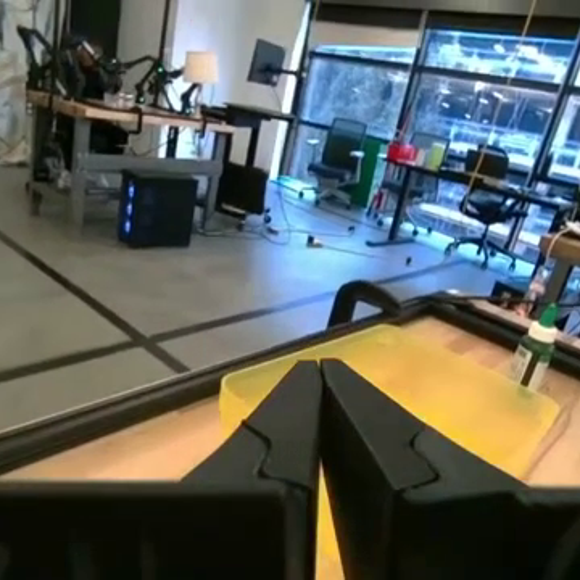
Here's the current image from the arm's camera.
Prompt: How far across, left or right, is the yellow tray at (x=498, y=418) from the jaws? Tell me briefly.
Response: Maybe 200 mm to the right.

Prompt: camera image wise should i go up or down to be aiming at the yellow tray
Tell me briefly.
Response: Move the hand down.

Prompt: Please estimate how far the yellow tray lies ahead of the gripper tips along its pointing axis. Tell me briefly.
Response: 325 mm or so.

